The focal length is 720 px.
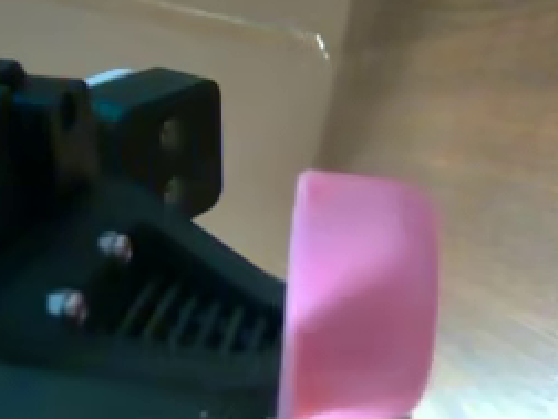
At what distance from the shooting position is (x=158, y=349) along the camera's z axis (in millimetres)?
124

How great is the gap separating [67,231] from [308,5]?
2.441 ft

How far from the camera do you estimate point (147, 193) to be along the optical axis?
158mm

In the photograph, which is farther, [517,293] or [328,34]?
[328,34]

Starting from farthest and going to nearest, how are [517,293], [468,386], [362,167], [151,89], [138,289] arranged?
[362,167], [468,386], [517,293], [151,89], [138,289]

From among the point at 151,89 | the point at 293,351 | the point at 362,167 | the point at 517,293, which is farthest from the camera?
the point at 362,167

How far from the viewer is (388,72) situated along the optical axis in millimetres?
667

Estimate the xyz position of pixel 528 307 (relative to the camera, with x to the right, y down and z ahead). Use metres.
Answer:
(0.130, 0.051, 0.380)

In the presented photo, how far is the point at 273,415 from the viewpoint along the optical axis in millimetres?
123

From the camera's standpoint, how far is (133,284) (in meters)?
0.144

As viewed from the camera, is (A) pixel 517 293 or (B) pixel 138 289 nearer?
(B) pixel 138 289

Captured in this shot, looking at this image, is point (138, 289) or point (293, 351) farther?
point (138, 289)

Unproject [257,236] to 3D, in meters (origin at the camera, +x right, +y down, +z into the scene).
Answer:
(-0.026, 0.032, 0.866)

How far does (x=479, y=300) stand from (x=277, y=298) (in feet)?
1.038

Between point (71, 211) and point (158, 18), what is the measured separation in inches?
28.05

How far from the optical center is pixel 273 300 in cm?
14.0

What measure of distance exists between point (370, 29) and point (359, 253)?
2.183ft

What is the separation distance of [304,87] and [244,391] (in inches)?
29.72

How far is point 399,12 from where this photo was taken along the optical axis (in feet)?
2.192

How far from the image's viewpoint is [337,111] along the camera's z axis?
0.818 meters

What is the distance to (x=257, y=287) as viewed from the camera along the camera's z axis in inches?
5.59

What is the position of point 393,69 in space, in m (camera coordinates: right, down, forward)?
(0.103, -0.127, 0.653)

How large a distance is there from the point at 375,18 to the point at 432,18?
0.161 m
